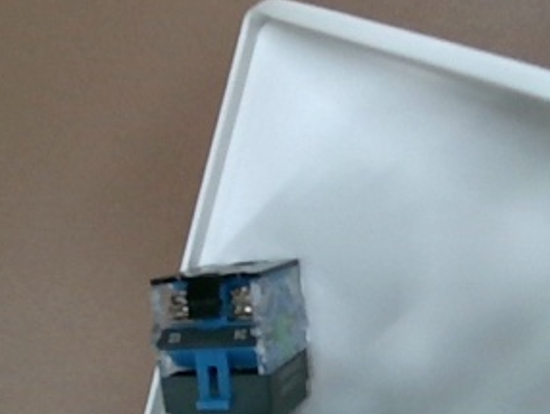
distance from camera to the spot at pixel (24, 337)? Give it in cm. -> 32.7 centimetres
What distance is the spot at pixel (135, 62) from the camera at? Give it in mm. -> 291 millimetres
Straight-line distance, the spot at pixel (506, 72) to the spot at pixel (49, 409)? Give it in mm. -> 236 millimetres
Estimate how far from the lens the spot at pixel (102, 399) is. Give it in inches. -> 12.7 inches
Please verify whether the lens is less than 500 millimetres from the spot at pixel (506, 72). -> yes
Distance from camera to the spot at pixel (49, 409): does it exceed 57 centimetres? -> no
